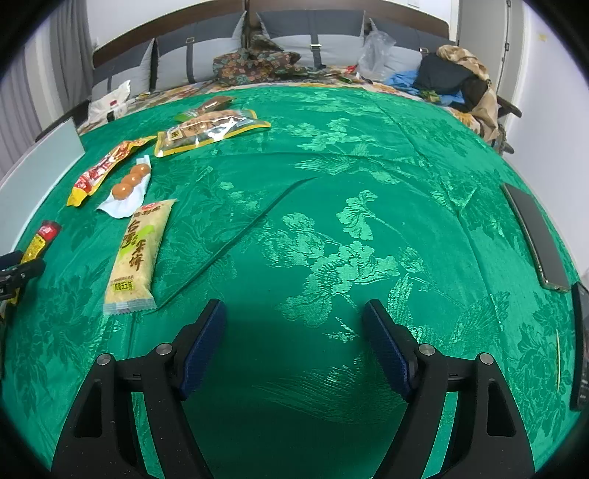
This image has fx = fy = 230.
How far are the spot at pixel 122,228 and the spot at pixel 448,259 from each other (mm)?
around 270 millimeters
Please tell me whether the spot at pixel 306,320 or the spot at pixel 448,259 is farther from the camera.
the spot at pixel 448,259
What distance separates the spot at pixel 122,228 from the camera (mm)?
around 164 millimeters
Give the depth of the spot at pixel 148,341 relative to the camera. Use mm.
around 106 millimeters
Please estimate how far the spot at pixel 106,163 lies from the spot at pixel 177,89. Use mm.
around 1057 millimeters
